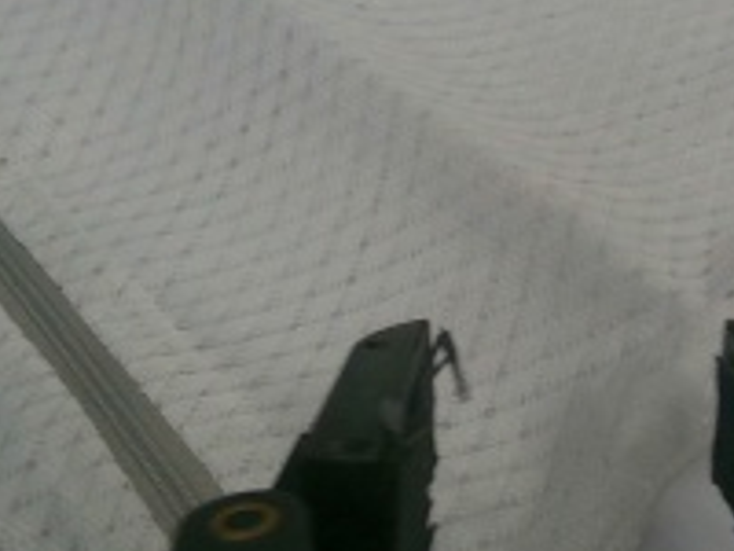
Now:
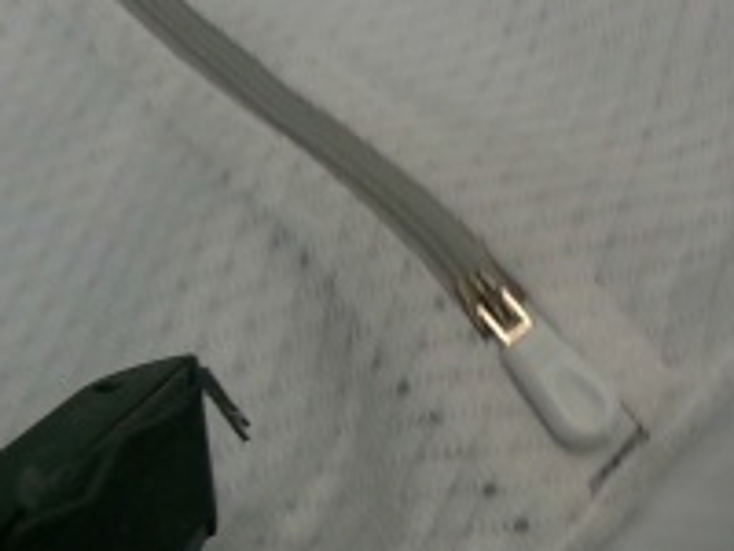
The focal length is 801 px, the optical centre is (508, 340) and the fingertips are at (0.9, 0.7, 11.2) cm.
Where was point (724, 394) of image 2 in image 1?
out of view
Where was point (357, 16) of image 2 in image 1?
[176, 238]
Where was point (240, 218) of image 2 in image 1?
[16, 495]
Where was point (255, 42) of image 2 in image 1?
[62, 266]
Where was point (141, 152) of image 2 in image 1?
out of view
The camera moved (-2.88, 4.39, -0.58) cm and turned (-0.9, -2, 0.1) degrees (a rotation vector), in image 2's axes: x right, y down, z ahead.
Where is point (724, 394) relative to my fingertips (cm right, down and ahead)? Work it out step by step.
Match in image 1: out of view, so can't triangulate
Depth by eye ≈ 13.0 cm
Right of the camera = (x - centre x) * depth / focal length = (724 - 508) * 13.0 / 801 = 3.5 cm
Down from the camera = (y - centre y) * depth / focal length = (394 - 340) * 13.0 / 801 = 0.9 cm
From the fingertips = (right, down, depth) - fingertips = (3.5, 0.9, 13.0) - (0.9, 0.7, 11.2) = (2.6, 0.2, 1.8) cm
Would closing now pinch that exact spot? no
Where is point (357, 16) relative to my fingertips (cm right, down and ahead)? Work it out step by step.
Match in image 1: (176, 238)
Lens distortion: small
Corrected for the turn = (176, 238) rotated by (0.9, 2, -0.1) degrees = (207, 227)
Shift in y = 227 - 16 = 211 px
Pixels from centre = 227 - 340 = -113 px
Depth = (focal length * move down - pixels from centre * move ahead) / shift = (801 * 4.39 - (-113) * (-0.58)) / 211 = (3516.39 - 65.54) / 211 = 3450.85 / 211 = 16.4 cm
Right of the camera = (x - centre x) * depth / focal length = (357 - 508) * 16.4 / 801 = -3.1 cm
Down from the camera = (y - centre y) * depth / focal length = (16 - 340) * 16.4 / 801 = -6.6 cm
From the fingertips = (right, down, depth) - fingertips = (-3.1, -6.6, 16.4) - (0.9, 0.7, 11.2) = (-4.0, -7.3, 5.2) cm
Would closing now pinch that exact spot? no
